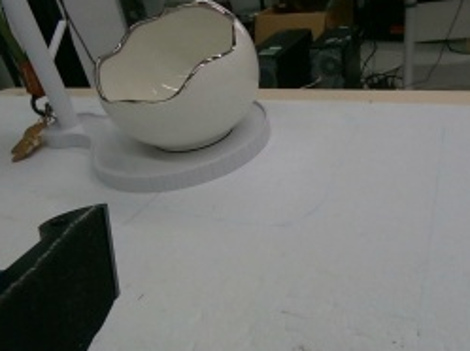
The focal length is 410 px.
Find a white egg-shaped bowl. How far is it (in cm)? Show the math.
Position in the image: (191, 104)
Opposite edges: (127, 131), (238, 21)
Size in the image = √((238 - 127)² + (131 - 21)²) = 156 px
Actual size ≈ 12.1 cm
Distance = focal length · actual size / size in the image = 410 · 12.1 / 156 = 31.8 cm
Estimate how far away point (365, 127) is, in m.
0.361
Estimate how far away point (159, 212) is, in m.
0.303
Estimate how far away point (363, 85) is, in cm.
196.8
